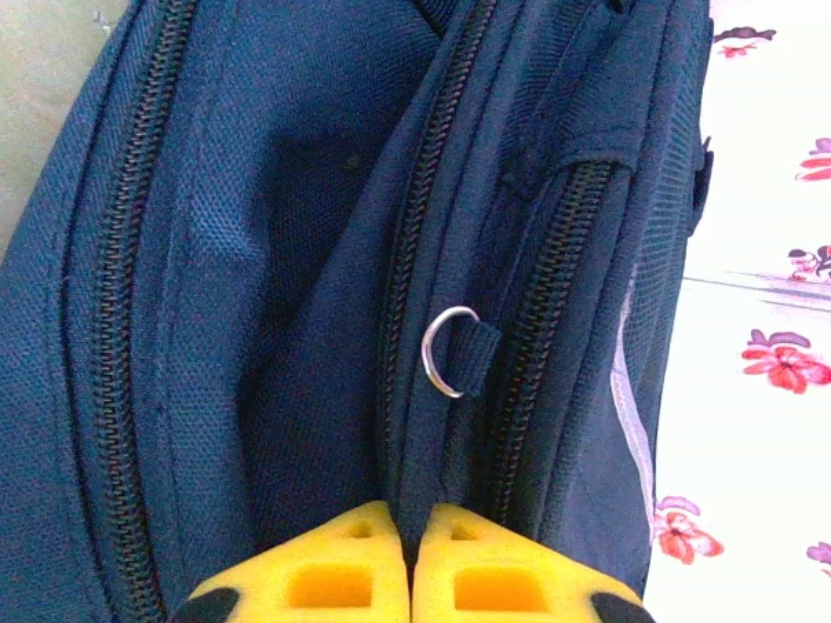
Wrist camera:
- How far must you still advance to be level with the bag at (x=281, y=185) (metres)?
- The bag at (x=281, y=185): 0.034 m.
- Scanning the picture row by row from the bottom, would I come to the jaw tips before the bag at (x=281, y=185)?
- Yes.
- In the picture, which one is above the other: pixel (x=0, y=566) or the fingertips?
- In the picture, the fingertips are above pixel (x=0, y=566).
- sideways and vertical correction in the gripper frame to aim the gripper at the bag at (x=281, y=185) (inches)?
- Go 1.0 in to the left and 1.8 in up.
